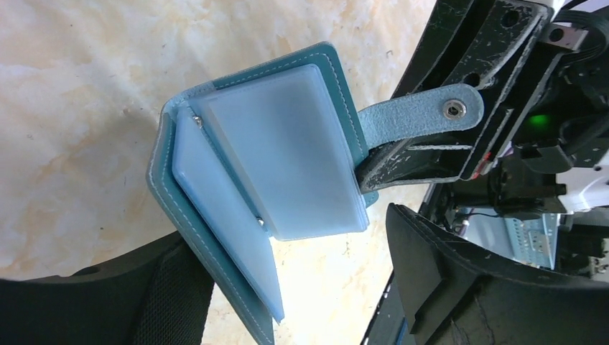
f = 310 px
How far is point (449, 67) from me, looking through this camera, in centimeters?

17.0cm

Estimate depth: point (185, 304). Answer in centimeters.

9.2cm

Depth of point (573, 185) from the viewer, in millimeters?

357mm

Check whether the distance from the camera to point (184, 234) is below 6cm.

No

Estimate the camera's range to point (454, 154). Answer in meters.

0.192m

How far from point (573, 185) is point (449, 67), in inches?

12.0in

